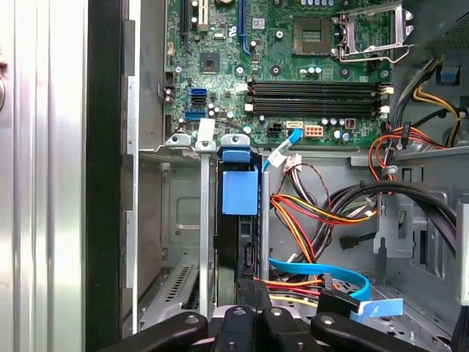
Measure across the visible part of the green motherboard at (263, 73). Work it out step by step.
Physical size ≈ 24.1 cm
Edge pixels: (165, 73), (390, 73)
Size in pixels = 390 − 165 = 225 px
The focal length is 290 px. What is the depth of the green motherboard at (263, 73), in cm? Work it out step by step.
Distance from the camera = focal length × physical size ÷ size in pixels = 290 × 24.1 ÷ 225 = 31.1 cm
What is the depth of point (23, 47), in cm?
32.9
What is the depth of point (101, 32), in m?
0.16
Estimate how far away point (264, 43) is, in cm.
31.2
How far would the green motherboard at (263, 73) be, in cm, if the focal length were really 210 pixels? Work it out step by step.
Distance from the camera = focal length × physical size ÷ size in pixels = 210 × 24.1 ÷ 225 = 22.5 cm
